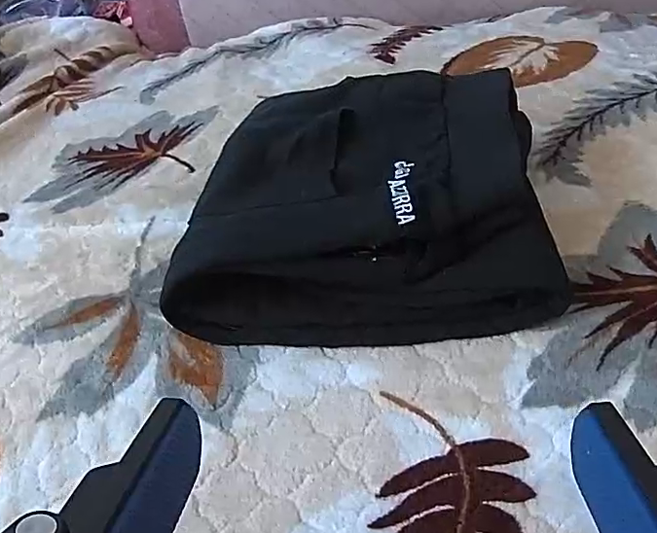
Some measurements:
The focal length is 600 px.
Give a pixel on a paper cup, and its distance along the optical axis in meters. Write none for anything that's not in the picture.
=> none
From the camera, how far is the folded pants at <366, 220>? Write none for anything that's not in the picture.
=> 0.268 m.
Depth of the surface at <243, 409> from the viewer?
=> 0.261 m.
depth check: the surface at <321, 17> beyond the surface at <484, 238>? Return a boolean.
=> True
